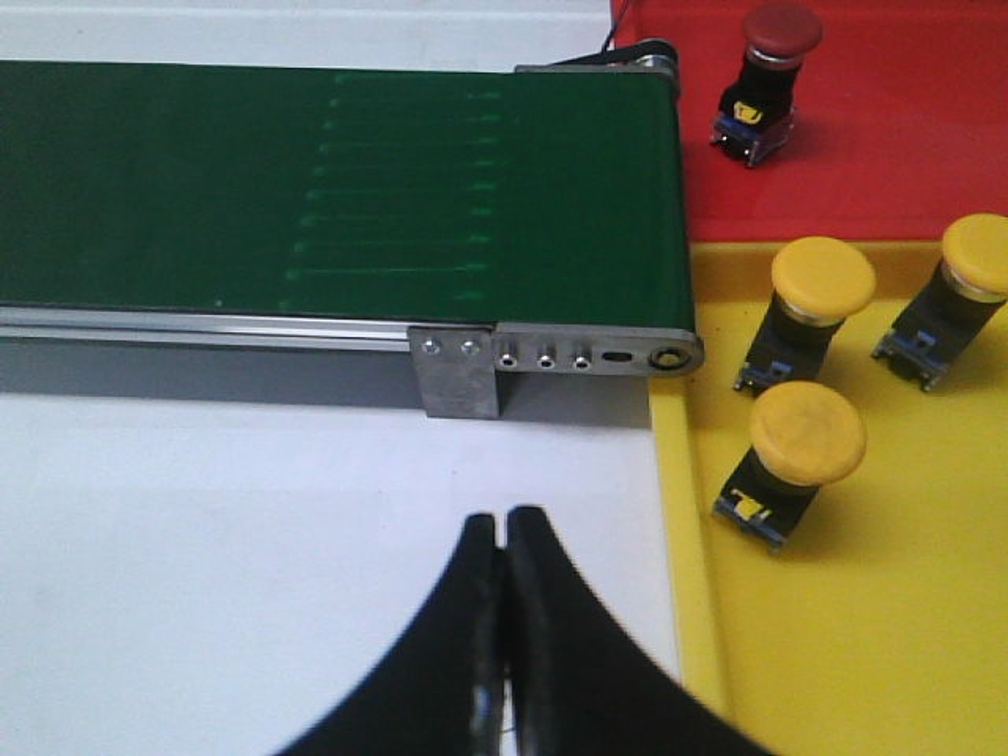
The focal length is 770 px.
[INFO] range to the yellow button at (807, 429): 26.2 cm
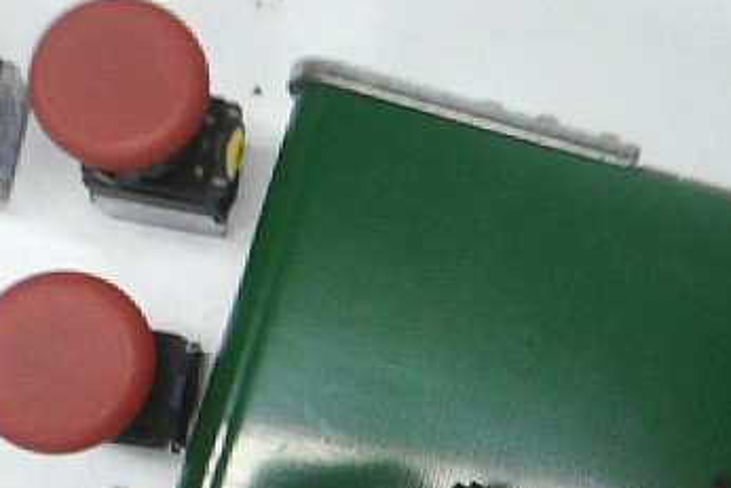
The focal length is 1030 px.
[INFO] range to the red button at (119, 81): 22.6 cm
